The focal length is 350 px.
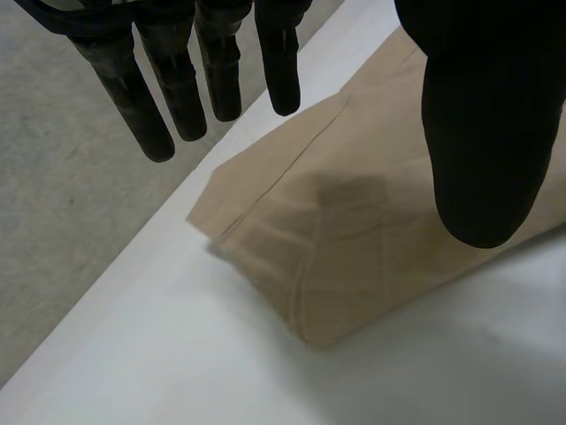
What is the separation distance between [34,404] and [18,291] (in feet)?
0.52

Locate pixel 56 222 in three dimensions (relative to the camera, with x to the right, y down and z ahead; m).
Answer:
(-0.322, 0.010, 0.487)

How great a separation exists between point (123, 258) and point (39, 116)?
22.4 cm

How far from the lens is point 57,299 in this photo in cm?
49.6

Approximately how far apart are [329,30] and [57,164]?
0.49 m

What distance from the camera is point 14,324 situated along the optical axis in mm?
472

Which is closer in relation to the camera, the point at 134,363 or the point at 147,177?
the point at 134,363

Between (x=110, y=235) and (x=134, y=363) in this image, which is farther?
(x=110, y=235)

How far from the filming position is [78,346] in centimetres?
41.9

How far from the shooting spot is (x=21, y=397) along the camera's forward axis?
16.32 inches

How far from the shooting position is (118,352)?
1.202 ft

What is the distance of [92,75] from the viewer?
49.3 cm

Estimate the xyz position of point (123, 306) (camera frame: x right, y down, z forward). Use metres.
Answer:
(-0.197, 0.112, 0.423)

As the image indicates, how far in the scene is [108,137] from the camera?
512 millimetres

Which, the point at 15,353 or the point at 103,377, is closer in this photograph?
the point at 103,377

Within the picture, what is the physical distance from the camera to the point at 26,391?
41.9 cm

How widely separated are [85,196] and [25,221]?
0.264 ft

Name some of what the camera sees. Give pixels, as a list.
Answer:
- shorts (354, 257)
